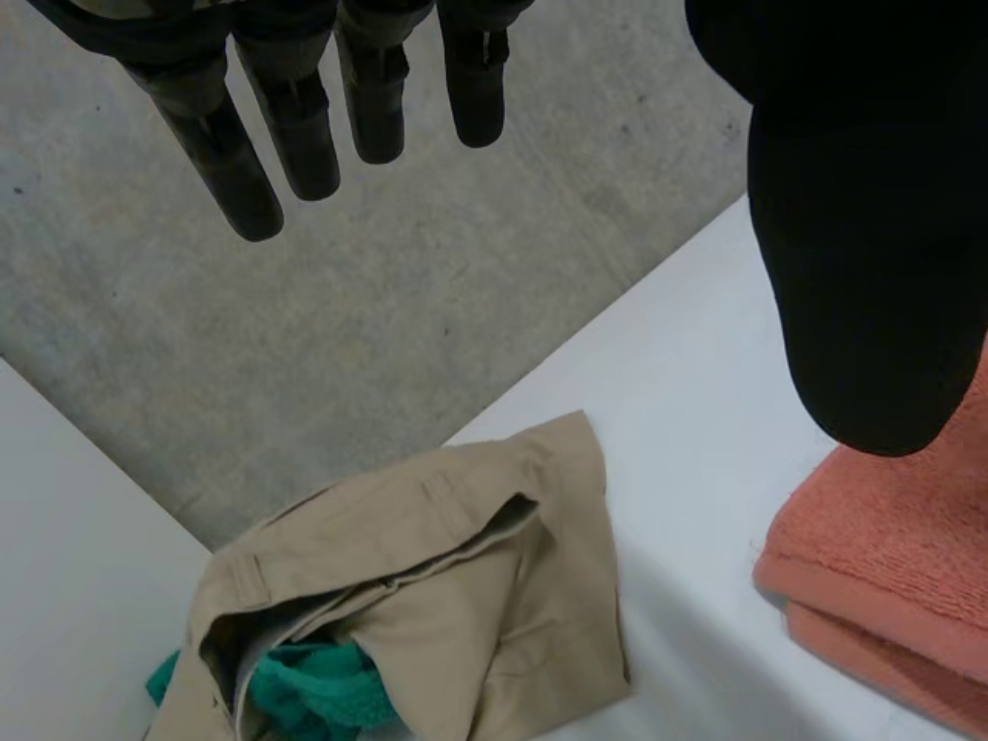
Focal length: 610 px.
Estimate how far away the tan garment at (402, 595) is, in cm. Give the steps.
Actual size ≈ 22.3 cm
Edges: (188, 622), (617, 568)
Apparent size = √((617 - 188)² + (622 - 568)²) = 432 px
Distance from the camera = focal length × actual size / apparent size = 610 × 22.3 / 432 = 31.5 cm
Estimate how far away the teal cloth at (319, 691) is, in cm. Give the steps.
Actual size ≈ 6.3 cm
Edges: (250, 694), (383, 690)
Apparent size = √((383 - 250)² + (694 - 690)²) = 133 px
Distance from the camera = focal length × actual size / apparent size = 610 × 6.3 / 133 = 28.9 cm
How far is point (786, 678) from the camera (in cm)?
22.6
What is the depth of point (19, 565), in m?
0.451
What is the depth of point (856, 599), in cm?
22.1
